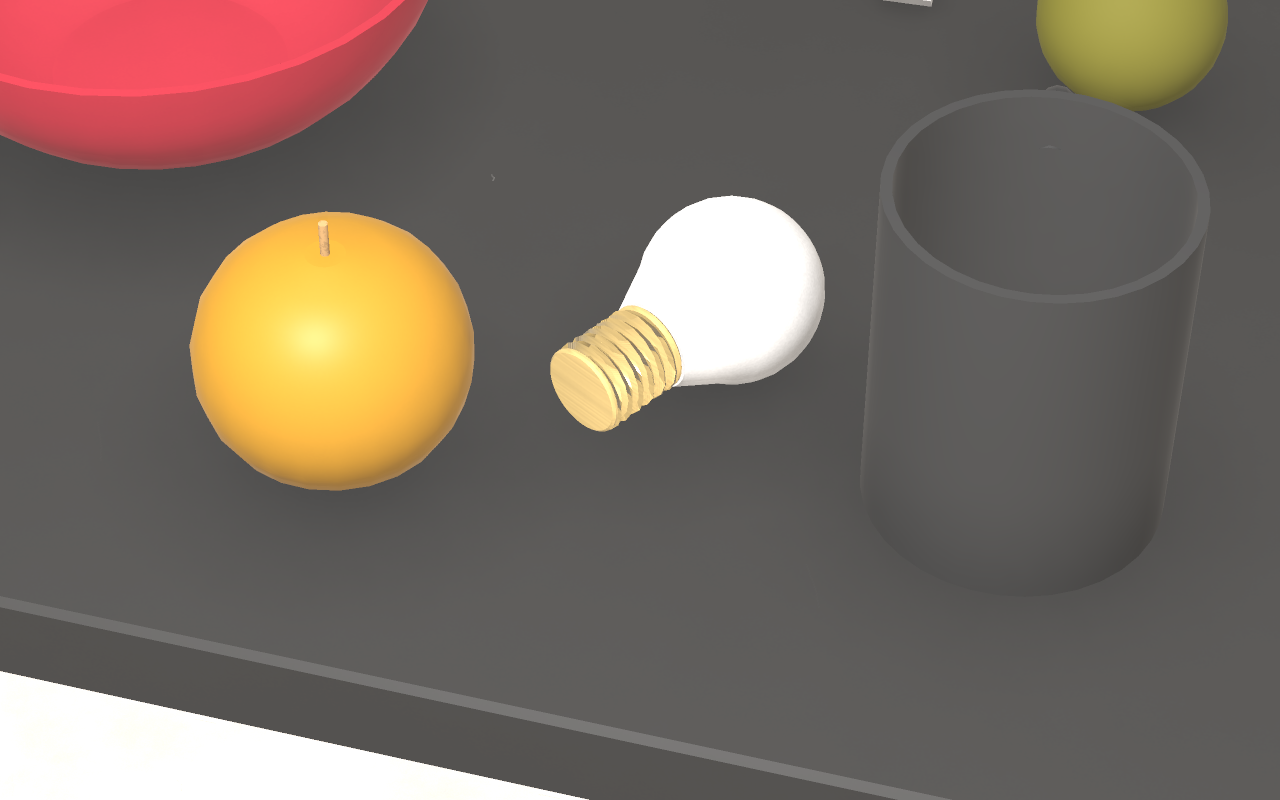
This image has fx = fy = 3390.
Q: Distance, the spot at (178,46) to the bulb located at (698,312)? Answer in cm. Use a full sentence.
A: Measured in 3D, the distance from the spot at (178,46) to the bulb located at (698,312) is 22.6 cm.
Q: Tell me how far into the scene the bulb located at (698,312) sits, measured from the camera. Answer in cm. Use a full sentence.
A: The bulb located at (698,312) sits 90.1 cm from the camera.
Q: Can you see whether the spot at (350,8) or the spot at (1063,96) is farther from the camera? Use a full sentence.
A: Given the spot at (350,8) and the spot at (1063,96), the farther one from the lens is the spot at (350,8).
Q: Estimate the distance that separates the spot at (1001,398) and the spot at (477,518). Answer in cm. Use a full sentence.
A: A straight line from the spot at (1001,398) to the spot at (477,518) would be 15.1 cm long.
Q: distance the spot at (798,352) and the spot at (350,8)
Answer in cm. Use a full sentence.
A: The distance separating the spot at (798,352) and the spot at (350,8) is roughly 20.6 cm.
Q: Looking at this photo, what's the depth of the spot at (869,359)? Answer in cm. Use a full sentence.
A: The z-distance from the camera to the spot at (869,359) is 87.6 cm.
